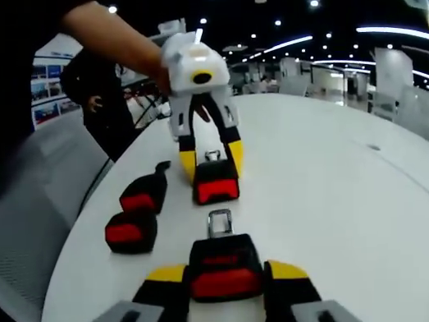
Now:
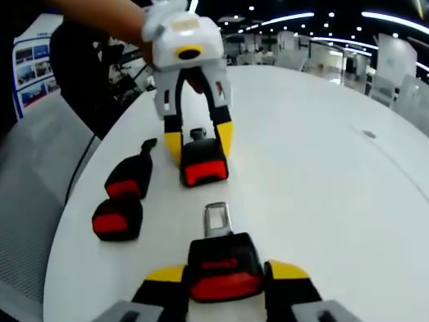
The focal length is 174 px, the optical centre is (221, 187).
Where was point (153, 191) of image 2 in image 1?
[168, 208]
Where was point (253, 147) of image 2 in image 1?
[263, 167]
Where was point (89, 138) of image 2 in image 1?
[104, 161]
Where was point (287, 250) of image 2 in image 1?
[302, 257]
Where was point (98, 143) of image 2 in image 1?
[111, 165]
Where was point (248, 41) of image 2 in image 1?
[252, 70]
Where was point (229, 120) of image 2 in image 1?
[238, 139]
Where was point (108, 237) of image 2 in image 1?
[121, 249]
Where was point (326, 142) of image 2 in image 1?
[332, 158]
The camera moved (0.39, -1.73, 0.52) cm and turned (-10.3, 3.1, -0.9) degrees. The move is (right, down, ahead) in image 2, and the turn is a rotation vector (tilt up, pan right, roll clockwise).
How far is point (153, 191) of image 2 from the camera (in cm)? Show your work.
Same point in image 1: (168, 208)
Lens distortion: small
With the camera's turn undone = (168, 208) rotated by (10.3, -3.1, 0.9) degrees = (158, 176)
Parallax in y = 176 - 191 = -15 px
Pixels from centre = 176 - 187 = -11 px
Depth = (focal length * move down - pixels from centre * move ahead) / parallax = (174 * (-1.73) - (-11) * 0.52) / (-15) = (-301.02 - (-5.72)) / (-15) = -295.3 / (-15) = 19.7 cm
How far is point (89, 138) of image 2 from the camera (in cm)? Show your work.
Same point in image 1: (104, 161)
Lens distortion: too large to triangulate
Depth by eye ≈ 33.2 cm
